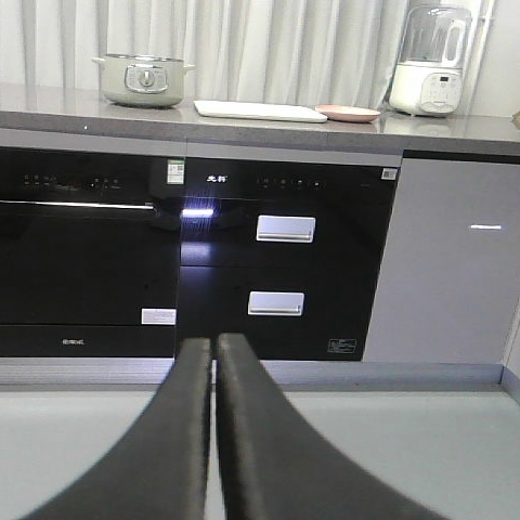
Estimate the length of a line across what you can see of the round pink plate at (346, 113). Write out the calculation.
Actual size ≈ 17.3 cm
Opposite edges: (318, 111), (377, 117)
Size in the image = √((377 - 318)² + (117 - 111)²) = 59 px
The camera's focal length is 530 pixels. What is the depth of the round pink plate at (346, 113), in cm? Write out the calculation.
Distance from the camera = focal length × actual size / size in the image = 530 × 17.3 / 59 = 155.4 cm
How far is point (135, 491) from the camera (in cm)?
6.3
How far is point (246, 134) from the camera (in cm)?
137.3
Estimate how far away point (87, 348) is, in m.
1.567
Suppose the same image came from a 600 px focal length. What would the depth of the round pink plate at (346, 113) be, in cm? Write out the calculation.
Distance from the camera = focal length × actual size / size in the image = 600 × 17.3 / 59 = 175.9 cm
